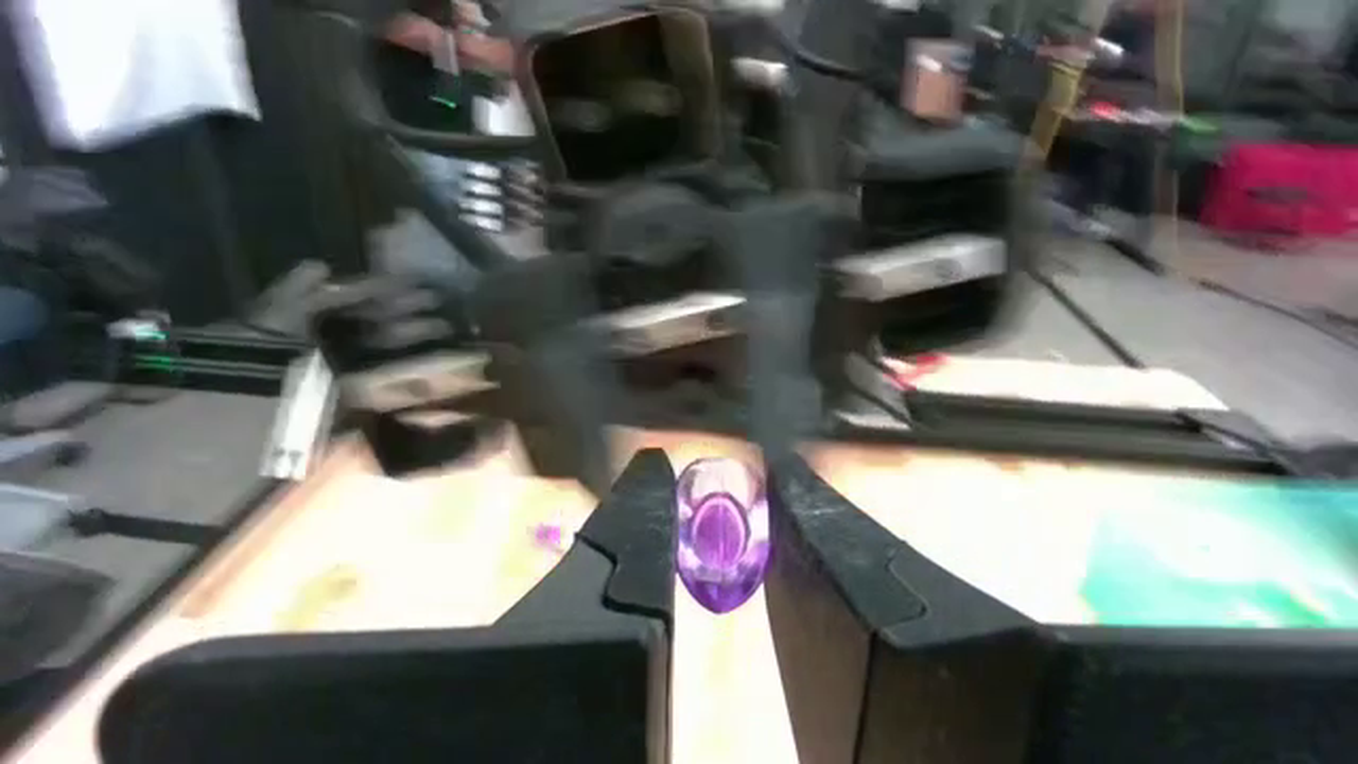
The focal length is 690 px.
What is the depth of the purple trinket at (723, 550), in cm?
9.0
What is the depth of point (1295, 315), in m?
3.252
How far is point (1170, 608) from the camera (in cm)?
40.0
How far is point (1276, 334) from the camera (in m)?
3.044
